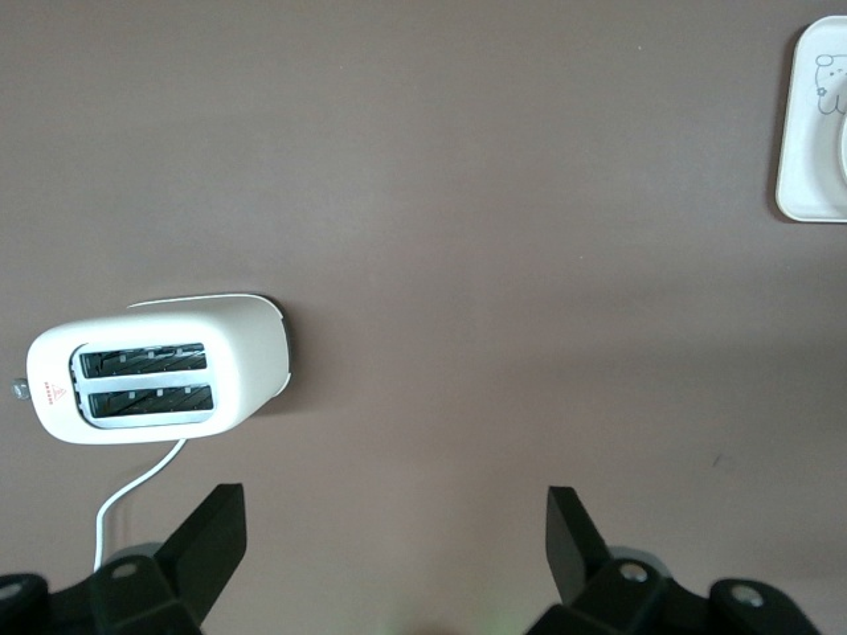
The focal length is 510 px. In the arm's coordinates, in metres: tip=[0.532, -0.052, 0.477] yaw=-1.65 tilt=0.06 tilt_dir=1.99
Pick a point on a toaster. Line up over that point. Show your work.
Toaster: pixel (160, 371)
Going straight down, the gripper lands at: (439, 328)
Error right in the picture ≈ -0.282 m
Error up in the picture ≈ -0.023 m
Picture right, in the arm's axes = (cos(yaw), sin(yaw)) = (cos(-1.65), sin(-1.65)) = (-0.079, -0.997)
Picture up, in the arm's axes = (-sin(yaw), cos(yaw)) = (0.997, -0.079)
Move = error right × picture right + error up × picture up = -0.282 × (-0.079, -0.997) + (-0.023) × (0.997, -0.079) = (-0.001, 0.283) m
New position = tip + move = (0.532, -0.052) + (-0.001, 0.283) = (0.531, 0.231) m
Distance to move = √((-0.001)² + 0.283²) = 0.283 m
Lined up to begin with (within 0.02 m)? 0.283 ≥ 0.02, so no
